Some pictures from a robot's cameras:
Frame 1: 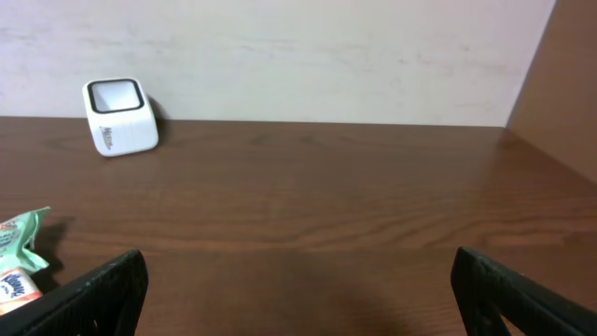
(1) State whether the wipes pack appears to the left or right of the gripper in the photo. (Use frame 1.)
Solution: left
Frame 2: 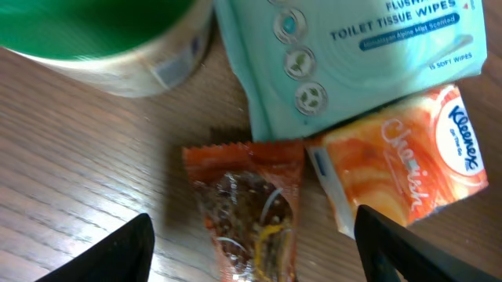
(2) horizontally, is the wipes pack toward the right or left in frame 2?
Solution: right
